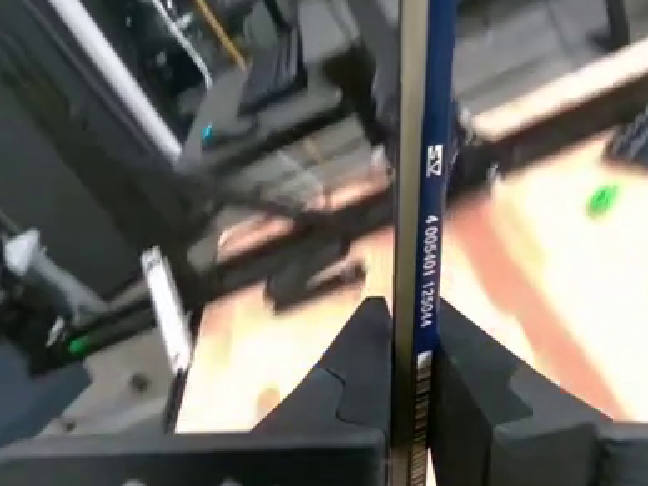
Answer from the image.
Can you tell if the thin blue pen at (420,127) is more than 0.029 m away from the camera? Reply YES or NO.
YES.
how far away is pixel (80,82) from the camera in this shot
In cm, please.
About 303.6 cm.
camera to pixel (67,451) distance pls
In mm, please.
About 36 mm.
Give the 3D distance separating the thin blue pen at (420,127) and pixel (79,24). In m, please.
About 3.684 m.
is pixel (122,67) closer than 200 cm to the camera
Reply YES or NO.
NO.
